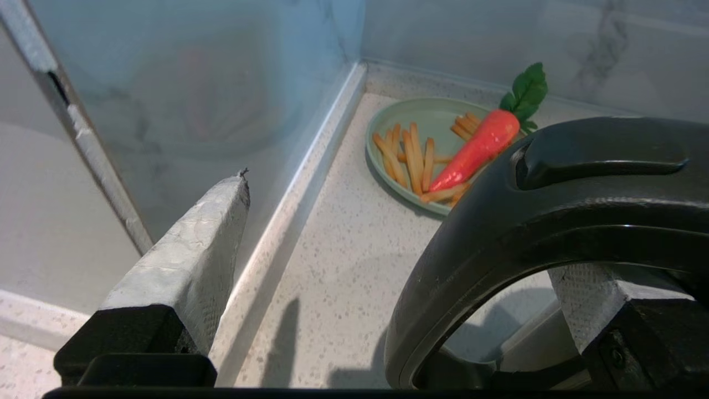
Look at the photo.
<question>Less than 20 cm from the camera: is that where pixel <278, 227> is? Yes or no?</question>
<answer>no</answer>
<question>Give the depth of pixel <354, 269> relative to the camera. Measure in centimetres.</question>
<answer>31.4 cm</answer>
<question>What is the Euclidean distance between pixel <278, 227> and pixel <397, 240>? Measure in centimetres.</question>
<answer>11.6 cm</answer>
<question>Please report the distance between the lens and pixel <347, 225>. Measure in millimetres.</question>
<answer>346 mm</answer>
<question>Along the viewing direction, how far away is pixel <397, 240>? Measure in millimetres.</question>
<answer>341 mm</answer>
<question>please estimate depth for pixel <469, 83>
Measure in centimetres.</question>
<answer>45.3 cm</answer>
